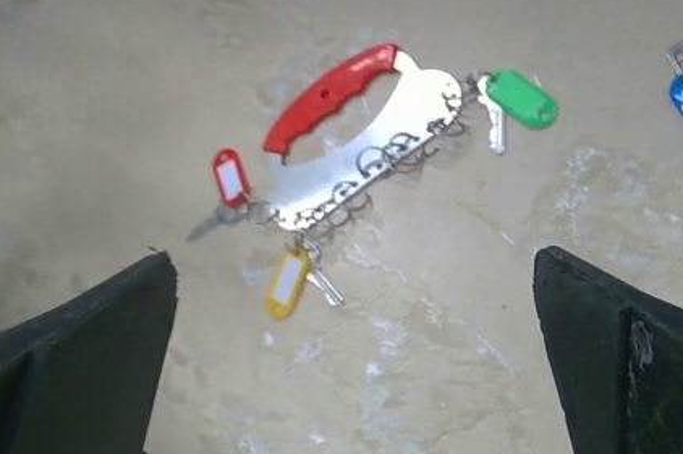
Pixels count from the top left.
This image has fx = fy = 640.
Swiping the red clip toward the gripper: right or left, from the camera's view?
right
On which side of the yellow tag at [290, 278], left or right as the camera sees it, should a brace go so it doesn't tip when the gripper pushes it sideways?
left
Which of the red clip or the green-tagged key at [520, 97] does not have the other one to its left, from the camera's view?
the red clip
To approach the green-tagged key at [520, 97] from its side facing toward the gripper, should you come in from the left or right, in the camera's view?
left
